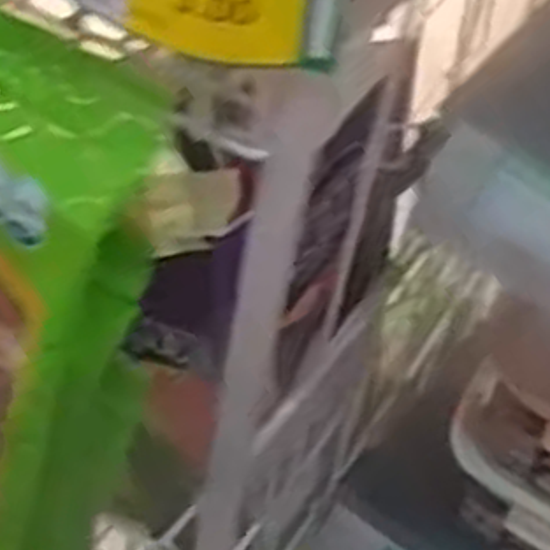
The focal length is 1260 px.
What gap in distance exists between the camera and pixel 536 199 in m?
0.400

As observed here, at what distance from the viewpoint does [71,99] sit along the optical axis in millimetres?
288

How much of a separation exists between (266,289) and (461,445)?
22.7 cm

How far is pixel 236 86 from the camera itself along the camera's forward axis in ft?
1.008

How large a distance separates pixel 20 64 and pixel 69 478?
0.416 ft

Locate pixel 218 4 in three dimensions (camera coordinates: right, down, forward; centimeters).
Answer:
(-1.2, -5.5, 26.1)

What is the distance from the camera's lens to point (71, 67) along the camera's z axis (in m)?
0.287

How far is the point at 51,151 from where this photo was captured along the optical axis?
290mm

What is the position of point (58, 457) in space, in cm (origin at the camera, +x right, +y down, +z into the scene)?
(-6.0, 5.1, 34.3)

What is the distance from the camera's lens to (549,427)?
1.618 ft

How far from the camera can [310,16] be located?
266mm

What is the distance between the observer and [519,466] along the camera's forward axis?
539 mm

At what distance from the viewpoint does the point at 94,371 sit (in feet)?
1.094

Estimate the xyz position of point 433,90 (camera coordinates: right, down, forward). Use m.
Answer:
(0.050, -0.059, 0.411)

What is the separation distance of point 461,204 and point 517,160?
0.025 meters
